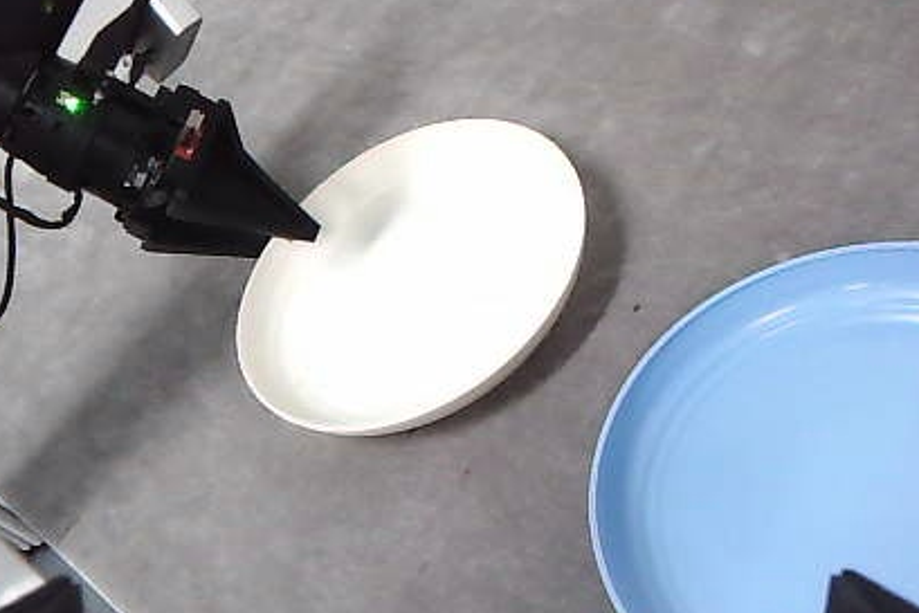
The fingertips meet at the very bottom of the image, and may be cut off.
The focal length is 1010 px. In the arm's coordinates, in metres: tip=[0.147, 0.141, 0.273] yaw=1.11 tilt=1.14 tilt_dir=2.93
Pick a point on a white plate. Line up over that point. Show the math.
White plate: at (378, 326)
Spot straight below the gripper: below the picture
Offset right in the picture ~ -0.164 m
Offset up in the picture ~ 0.301 m
Picture right, in the arm's axes = (cos(yaw), sin(yaw)) = (cos(1.11), sin(1.11)) = (0.445, 0.896)
Picture up, in the arm's axes = (-sin(yaw), cos(yaw)) = (-0.896, 0.445)
Move = offset right * picture right + offset up * picture up = -0.164 * (0.445, 0.896) + 0.301 * (-0.896, 0.445) = (-0.343, -0.013) m
Target = tip + move = (0.147, 0.141) + (-0.343, -0.013) = (-0.196, 0.128) m
Length of the move = sqrt((-0.343)**2 + (-0.013)**2) = 0.343 m
Lined up before moving (within 0.02 m)? 0.343 >= 0.02, so no
